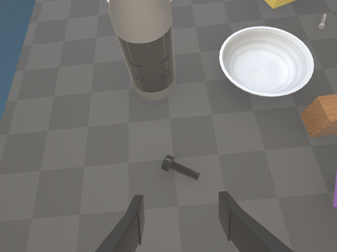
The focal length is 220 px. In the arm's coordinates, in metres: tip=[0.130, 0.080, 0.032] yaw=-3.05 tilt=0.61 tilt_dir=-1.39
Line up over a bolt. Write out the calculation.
Bolt: pixel (178, 167)
Going straight down, the gripper lands at: (182, 214)
Gap right in the image ≈ -0.002 m
Gap up in the image ≈ 0.038 m
Image right, in the arm's axes = (cos(yaw), sin(yaw)) = (cos(-3.05), sin(-3.05)) = (-0.996, -0.091)
Image up, in the arm's axes = (-sin(yaw), cos(yaw)) = (0.091, -0.996)
Move = gap right · image right + gap up · image up = -0.002 · (-0.996, -0.091) + 0.038 · (0.091, -0.996) = (0.005, -0.038) m
Target = tip + move = (0.130, 0.080) + (0.005, -0.038) = (0.135, 0.042) m
Distance to move = √(0.005² + (-0.038)²) = 0.038 m
Lined up already (within 0.02 m)? 0.038 ≥ 0.02, so no
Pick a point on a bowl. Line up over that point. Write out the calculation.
Bowl: pixel (266, 62)
Going straight down, the gripper lands at: (182, 214)
Gap right in the image ≈ 0.105 m
Gap up in the image ≈ 0.155 m
Image right, in the arm's axes = (cos(yaw), sin(yaw)) = (cos(-3.05), sin(-3.05)) = (-0.996, -0.091)
Image up, in the arm's axes = (-sin(yaw), cos(yaw)) = (0.091, -0.996)
Move = gap right · image right + gap up · image up = 0.105 · (-0.996, -0.091) + 0.155 · (0.091, -0.996) = (-0.090, -0.164) m
Target = tip + move = (0.130, 0.080) + (-0.090, -0.164) = (0.040, -0.084) m
Distance to move = √((-0.090)² + (-0.164)²) = 0.187 m
Lined up already (within 0.02 m)? 0.187 ≥ 0.02, so no
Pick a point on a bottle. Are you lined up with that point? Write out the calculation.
Bottle: pixel (146, 44)
Going straight down, the gripper lands at: (182, 214)
Gap right in the image ≈ -0.019 m
Gap up in the image ≈ 0.117 m
Image right, in the arm's axes = (cos(yaw), sin(yaw)) = (cos(-3.05), sin(-3.05)) = (-0.996, -0.091)
Image up, in the arm's axes = (-sin(yaw), cos(yaw)) = (0.091, -0.996)
Move = gap right · image right + gap up · image up = -0.019 · (-0.996, -0.091) + 0.117 · (0.091, -0.996) = (0.030, -0.115) m
Target = tip + move = (0.130, 0.080) + (0.030, -0.115) = (0.160, -0.035) m
Distance to move = √(0.030² + (-0.115)²) = 0.119 m
Lined up (within 0.02 m)? 0.119 ≥ 0.02, so no
